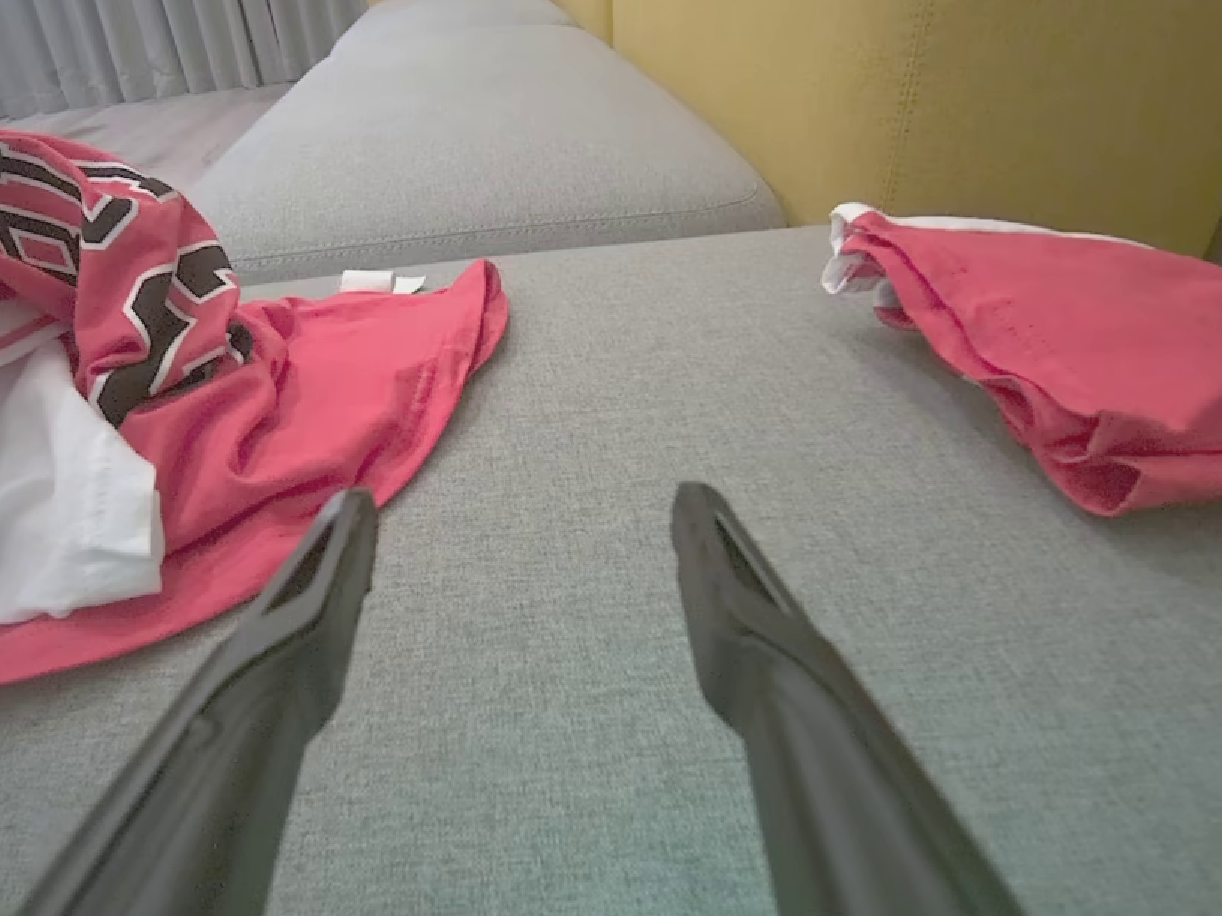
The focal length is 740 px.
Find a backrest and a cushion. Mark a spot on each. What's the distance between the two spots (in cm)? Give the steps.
Backrest: pixel (975, 33), depth ≈ 46.6 cm
Cushion: pixel (483, 141), depth ≈ 66.6 cm
Gap across the image ≈ 32.5 cm
Depth gap = 66.6 − 46.6 = 20.0 cm
Total distance = √(gap across the image² + depth gap²) = √(32.5² + 20.0²) = 38.2 cm
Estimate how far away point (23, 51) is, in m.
3.17
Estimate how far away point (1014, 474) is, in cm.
22.5
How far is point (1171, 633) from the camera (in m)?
0.18
